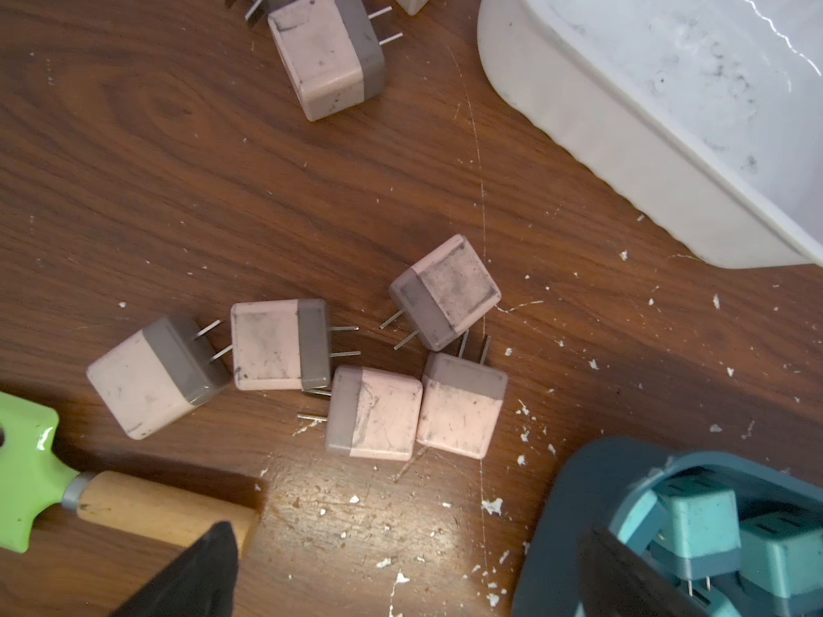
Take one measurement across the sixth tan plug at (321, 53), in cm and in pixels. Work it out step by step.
Actual size ≈ 4.5 cm
Edges: (285, 68), (375, 33)
Size in the image = √((375 − 285)² + (68 − 33)²) = 97 px
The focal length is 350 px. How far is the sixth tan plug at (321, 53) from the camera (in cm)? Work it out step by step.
Distance = focal length × actual size ÷ size in the image = 350 × 4.5 ÷ 97 = 16.2 cm
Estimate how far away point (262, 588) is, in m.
0.192
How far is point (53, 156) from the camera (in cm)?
17.0
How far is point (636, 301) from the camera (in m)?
0.218
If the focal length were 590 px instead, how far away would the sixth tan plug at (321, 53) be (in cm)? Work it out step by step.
Distance = focal length × actual size ÷ size in the image = 590 × 4.5 ÷ 97 = 27.4 cm
